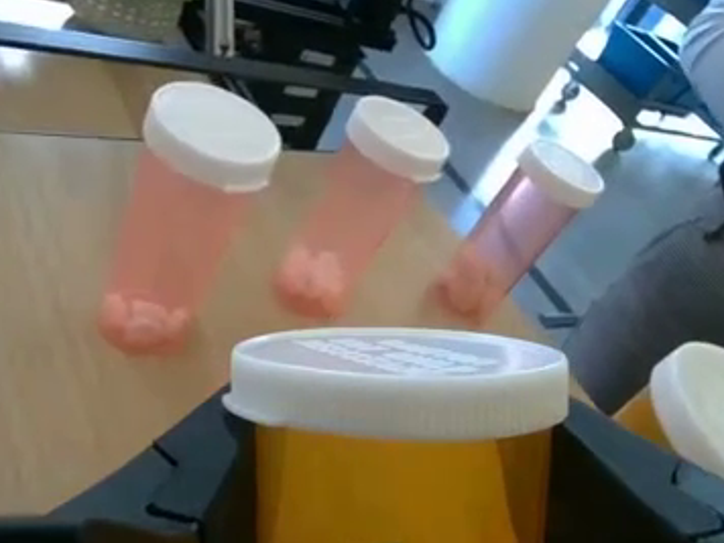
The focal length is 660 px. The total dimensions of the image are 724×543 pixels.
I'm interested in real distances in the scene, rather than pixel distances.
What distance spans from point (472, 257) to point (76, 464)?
14.7 centimetres

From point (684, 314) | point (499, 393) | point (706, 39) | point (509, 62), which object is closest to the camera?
point (499, 393)

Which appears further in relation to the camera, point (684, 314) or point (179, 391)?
point (684, 314)

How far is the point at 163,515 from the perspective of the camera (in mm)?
59

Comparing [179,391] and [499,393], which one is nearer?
[499,393]

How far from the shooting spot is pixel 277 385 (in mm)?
85

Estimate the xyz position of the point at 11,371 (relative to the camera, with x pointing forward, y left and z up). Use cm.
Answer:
(16.2, 8.9, -2.5)

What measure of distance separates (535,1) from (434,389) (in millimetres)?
2993

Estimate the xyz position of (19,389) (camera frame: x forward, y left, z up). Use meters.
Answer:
(0.159, 0.085, -0.029)

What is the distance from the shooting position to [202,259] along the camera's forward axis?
6.08 inches

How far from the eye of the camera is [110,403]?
0.552ft

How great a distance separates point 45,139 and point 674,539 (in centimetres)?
22.3

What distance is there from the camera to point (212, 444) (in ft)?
0.25

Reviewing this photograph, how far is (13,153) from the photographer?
0.693 ft

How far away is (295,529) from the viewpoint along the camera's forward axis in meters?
0.08

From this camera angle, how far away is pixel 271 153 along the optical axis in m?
0.14

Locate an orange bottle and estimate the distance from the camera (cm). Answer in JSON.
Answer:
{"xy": [385, 507], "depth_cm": 8.2}
